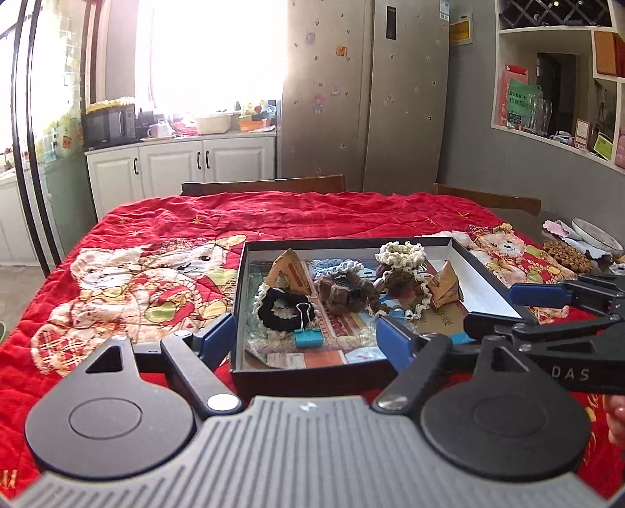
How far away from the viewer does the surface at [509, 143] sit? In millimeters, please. 1048
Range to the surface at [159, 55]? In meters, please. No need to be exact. 1.67
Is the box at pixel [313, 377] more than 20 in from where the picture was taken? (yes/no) no
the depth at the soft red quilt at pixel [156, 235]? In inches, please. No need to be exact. 18
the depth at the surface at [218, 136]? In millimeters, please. 1646
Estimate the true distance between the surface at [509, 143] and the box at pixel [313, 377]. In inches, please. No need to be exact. 54
